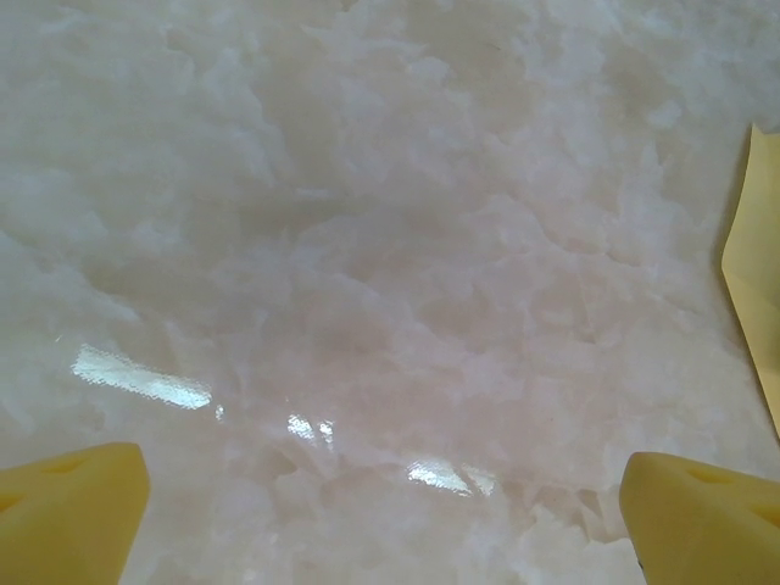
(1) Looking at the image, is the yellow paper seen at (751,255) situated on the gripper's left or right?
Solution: right
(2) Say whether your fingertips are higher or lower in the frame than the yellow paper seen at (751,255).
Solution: lower
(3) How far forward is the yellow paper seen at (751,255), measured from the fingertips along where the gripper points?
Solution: about 16.9 centimetres
